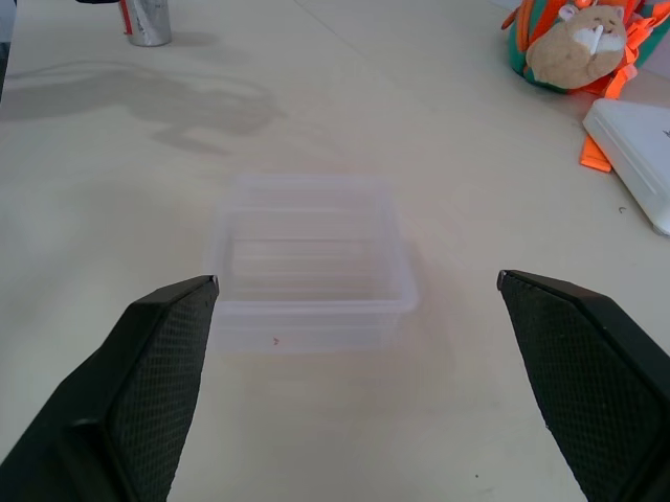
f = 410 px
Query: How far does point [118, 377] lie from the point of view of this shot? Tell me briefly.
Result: Close to 59 millimeters.
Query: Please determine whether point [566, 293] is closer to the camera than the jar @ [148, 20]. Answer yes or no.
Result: yes
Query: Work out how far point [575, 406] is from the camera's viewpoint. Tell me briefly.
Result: Somewhere near 72 millimeters.
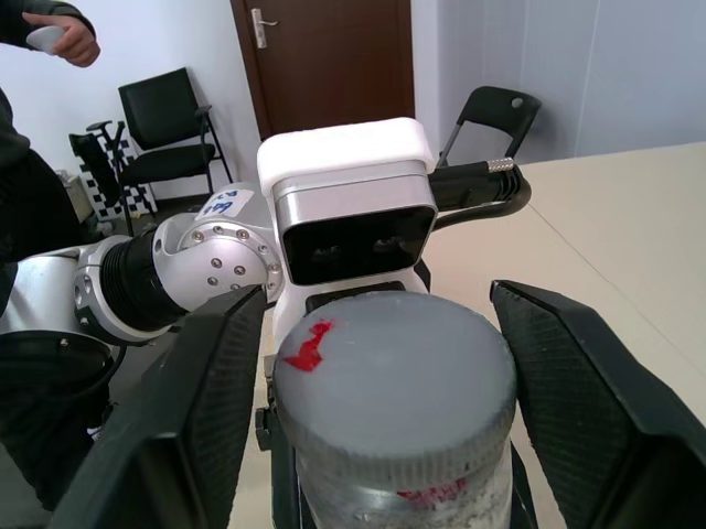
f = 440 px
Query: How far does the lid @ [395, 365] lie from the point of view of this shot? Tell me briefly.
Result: Close to 82 millimeters.
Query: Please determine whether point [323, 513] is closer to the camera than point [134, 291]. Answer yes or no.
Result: yes
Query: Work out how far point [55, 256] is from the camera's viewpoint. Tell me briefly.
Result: Somewhere near 266 millimeters.
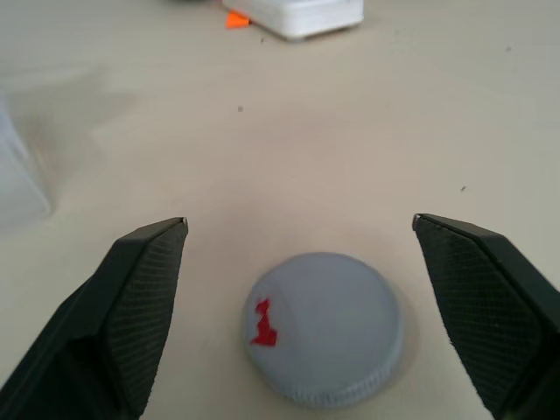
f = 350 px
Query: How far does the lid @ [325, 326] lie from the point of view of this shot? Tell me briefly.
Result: Close to 113 millimeters.
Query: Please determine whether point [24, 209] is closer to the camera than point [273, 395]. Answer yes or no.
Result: no
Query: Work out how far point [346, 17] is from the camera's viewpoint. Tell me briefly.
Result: Somewhere near 329 millimeters.
